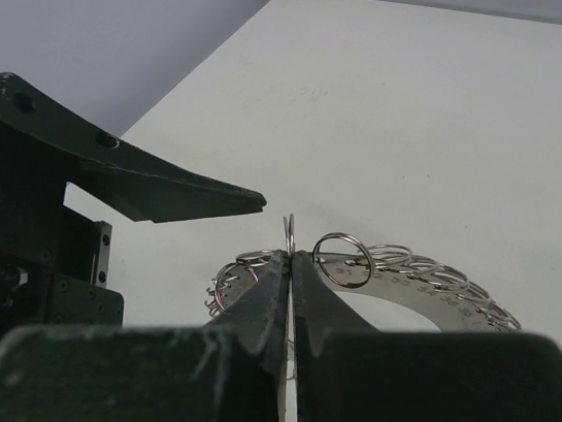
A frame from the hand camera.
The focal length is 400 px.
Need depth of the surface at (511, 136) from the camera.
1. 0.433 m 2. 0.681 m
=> 1
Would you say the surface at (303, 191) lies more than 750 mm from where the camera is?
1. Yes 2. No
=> 2
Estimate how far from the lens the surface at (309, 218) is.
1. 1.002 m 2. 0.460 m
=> 2
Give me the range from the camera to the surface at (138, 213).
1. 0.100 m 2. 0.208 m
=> 2
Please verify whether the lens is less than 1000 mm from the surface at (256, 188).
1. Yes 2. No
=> 1
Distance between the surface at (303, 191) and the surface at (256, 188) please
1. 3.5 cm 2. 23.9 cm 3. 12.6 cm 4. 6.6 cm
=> 4
